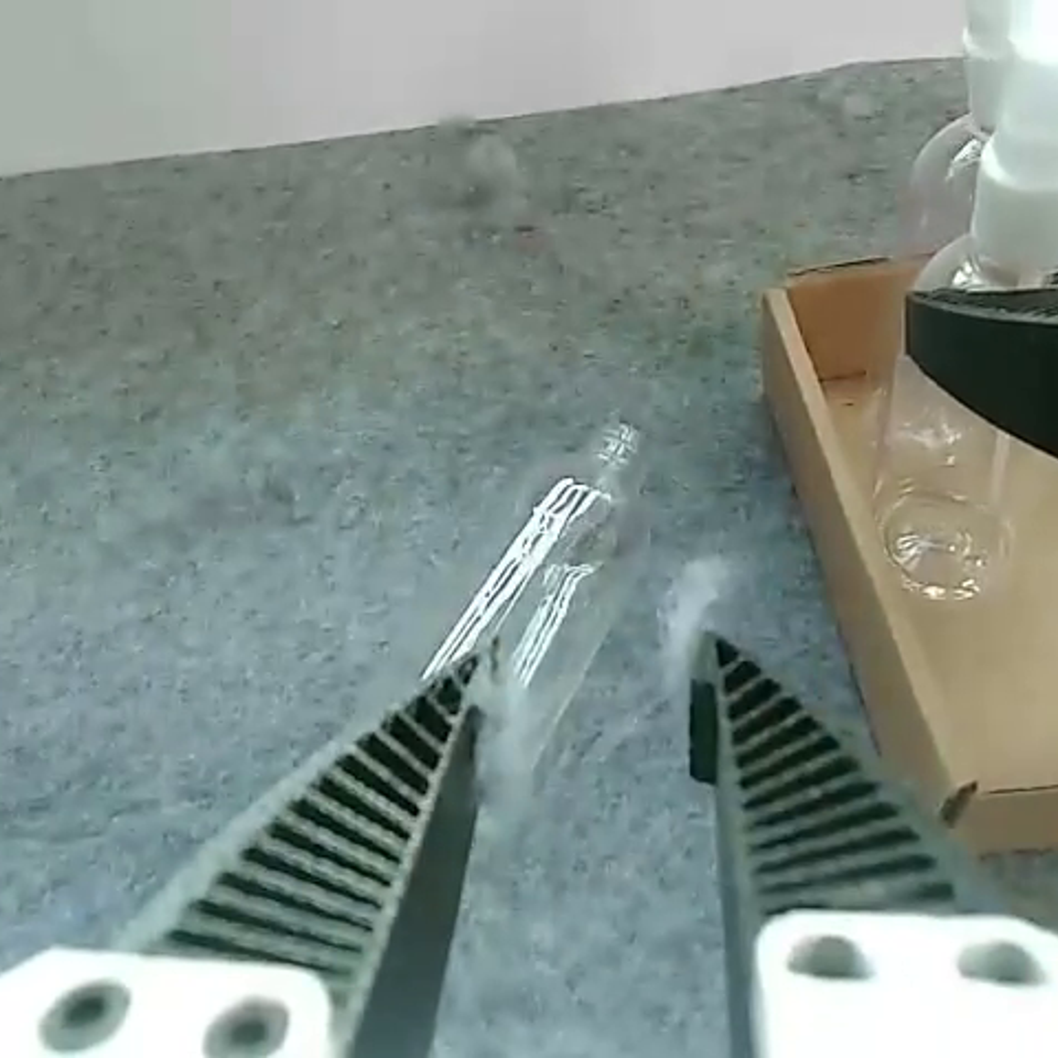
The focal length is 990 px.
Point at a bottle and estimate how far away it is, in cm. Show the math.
Pixel: (565, 560)
Endpoints: (480, 566), (606, 630)
Span in the image = sqrt((606 - 480)**2 + (630 - 566)**2) = 141 px
Real span ~ 4.1 cm
Depth = focal length * real span / span in the image = 990 * 4.1 / 141 = 28.8 cm
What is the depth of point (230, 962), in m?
0.081
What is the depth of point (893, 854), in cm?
8.9
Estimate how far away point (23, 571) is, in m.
0.299
